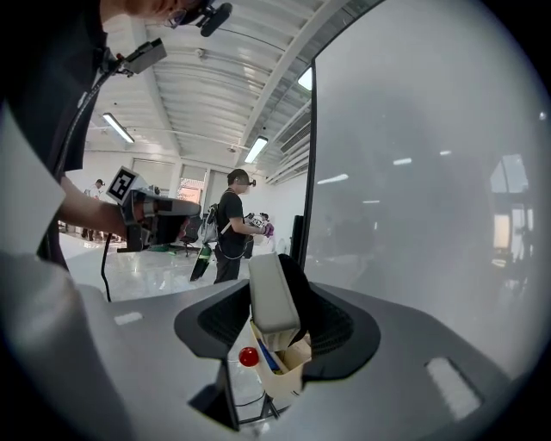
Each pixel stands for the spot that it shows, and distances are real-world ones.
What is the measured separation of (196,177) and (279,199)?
2725 millimetres

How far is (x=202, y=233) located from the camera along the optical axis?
3520mm

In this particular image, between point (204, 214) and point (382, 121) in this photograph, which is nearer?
point (382, 121)

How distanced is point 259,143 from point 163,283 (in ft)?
9.515

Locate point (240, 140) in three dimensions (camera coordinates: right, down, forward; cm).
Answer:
(-78.3, -163.5, 244.1)

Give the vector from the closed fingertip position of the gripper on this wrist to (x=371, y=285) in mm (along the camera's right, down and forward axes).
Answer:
(124, 31, 25)

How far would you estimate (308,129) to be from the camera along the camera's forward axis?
1.763 meters

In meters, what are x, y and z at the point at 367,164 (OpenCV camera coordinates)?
(0.124, -0.074, 0.152)

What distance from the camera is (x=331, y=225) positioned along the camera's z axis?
0.670 feet

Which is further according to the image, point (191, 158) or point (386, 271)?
point (191, 158)

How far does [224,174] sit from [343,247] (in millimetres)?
4566

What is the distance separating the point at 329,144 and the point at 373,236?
183 millimetres

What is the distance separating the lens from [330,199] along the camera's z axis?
212mm

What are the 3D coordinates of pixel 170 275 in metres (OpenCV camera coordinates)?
(-1.935, 1.017, 1.829)

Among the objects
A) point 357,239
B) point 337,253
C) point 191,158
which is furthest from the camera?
point 191,158

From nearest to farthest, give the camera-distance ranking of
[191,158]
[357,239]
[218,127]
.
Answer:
1. [357,239]
2. [218,127]
3. [191,158]

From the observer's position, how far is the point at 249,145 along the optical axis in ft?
8.968

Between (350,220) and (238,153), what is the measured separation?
11.201 feet

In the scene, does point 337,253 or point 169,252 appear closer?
point 337,253

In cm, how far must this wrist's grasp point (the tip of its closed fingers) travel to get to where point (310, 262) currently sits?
15.0

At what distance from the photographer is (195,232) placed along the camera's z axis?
3.340 m

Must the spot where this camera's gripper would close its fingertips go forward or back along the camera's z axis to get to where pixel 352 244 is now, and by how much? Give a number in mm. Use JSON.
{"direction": "forward", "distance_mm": 60}

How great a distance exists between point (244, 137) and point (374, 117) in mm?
2674

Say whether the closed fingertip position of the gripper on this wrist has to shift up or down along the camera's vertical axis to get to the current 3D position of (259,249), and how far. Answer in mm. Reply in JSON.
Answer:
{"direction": "down", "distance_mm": 882}

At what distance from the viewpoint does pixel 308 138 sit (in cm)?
195.0

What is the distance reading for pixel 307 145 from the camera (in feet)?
6.988

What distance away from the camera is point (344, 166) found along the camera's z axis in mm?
188
